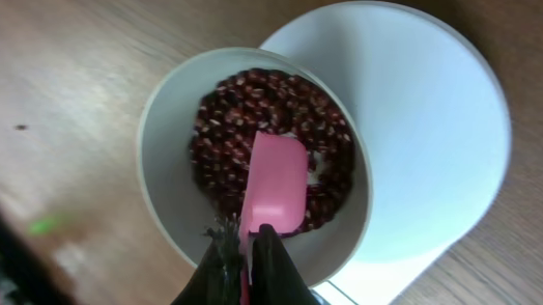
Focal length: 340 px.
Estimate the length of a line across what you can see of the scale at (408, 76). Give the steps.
True size ≈ 15.0 cm
Opposite edges: (367, 1), (426, 266)
Apparent size = √((426 − 367)² + (266 − 1)²) = 271 px
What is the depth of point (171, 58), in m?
0.265
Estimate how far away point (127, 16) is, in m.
0.276
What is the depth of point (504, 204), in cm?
18.7
